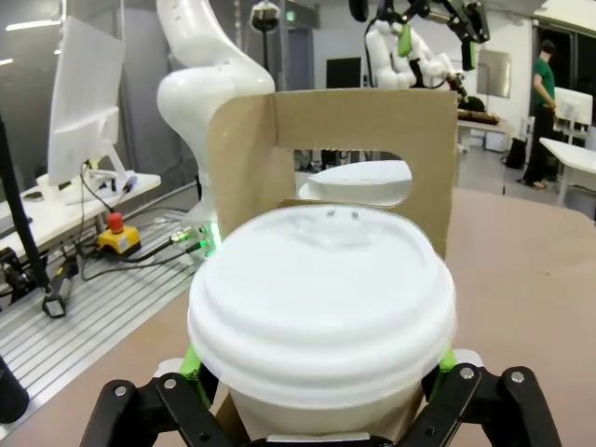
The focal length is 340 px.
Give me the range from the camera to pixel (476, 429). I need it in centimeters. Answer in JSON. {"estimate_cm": 20.2}
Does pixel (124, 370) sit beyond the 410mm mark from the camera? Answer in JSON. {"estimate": false}
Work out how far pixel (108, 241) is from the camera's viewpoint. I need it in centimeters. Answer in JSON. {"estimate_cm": 73.6}
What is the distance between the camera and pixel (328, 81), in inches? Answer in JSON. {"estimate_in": 118.9}
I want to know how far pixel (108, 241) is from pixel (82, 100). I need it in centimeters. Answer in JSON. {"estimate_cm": 36.9}
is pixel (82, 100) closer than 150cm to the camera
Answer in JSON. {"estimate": true}
